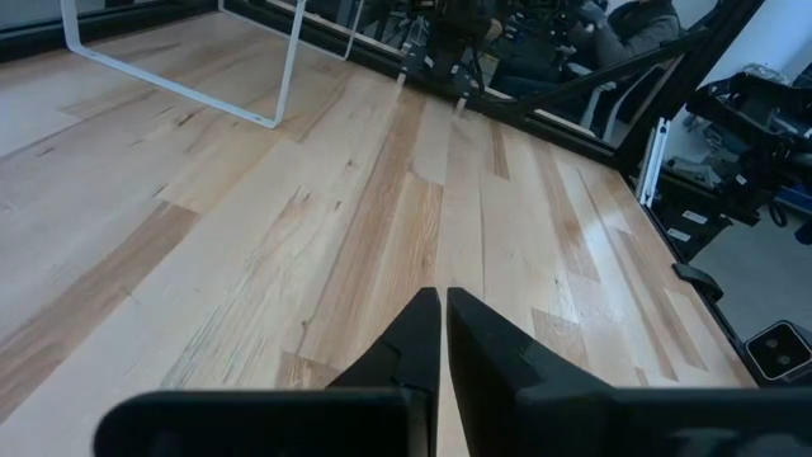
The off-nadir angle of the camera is 56 degrees.
